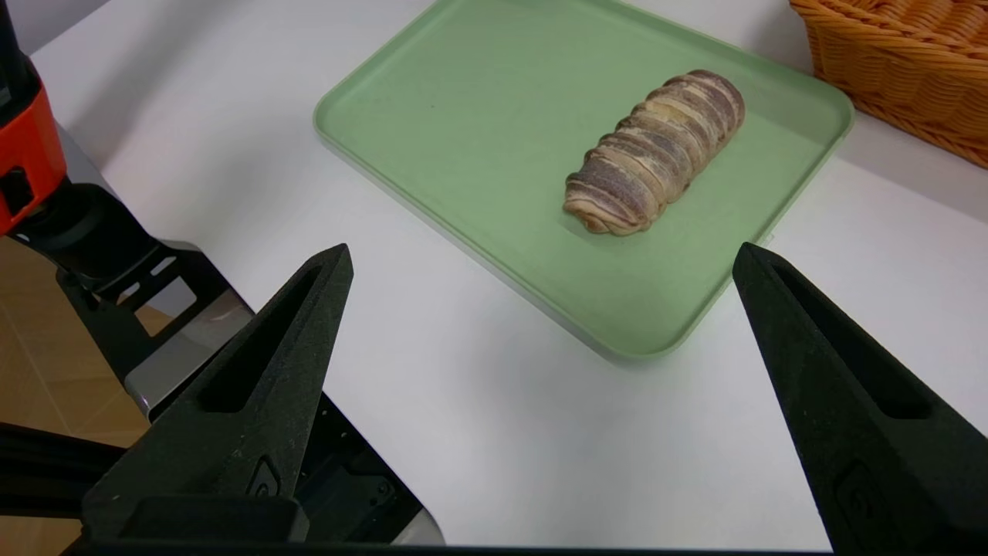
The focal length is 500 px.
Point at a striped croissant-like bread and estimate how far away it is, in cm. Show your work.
Position in the image: (643, 164)
Endpoints: (584, 224), (727, 81)
Apparent size = √((727 − 584)² + (224 − 81)²) = 202 px
Actual size ≈ 14.7 cm
Depth = focal length × actual size / apparent size = 500 × 14.7 / 202 = 36.4 cm
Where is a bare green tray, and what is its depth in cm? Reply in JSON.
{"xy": [472, 114], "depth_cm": 43.5}
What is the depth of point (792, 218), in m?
0.343
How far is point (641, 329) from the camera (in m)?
0.327
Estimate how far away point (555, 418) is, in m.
0.313
